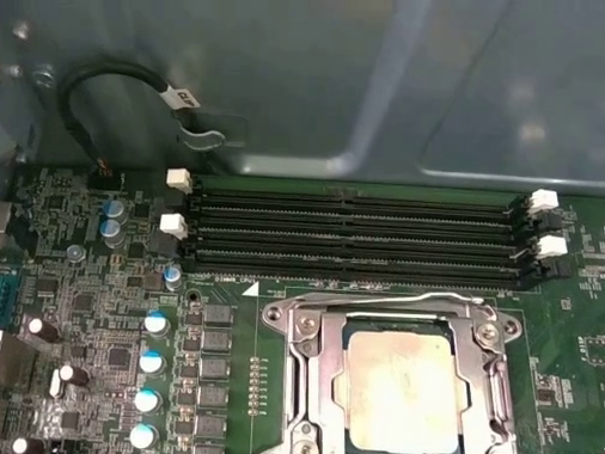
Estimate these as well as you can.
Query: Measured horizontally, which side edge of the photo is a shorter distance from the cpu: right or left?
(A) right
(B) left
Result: A
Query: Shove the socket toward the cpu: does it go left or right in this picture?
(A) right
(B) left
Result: A
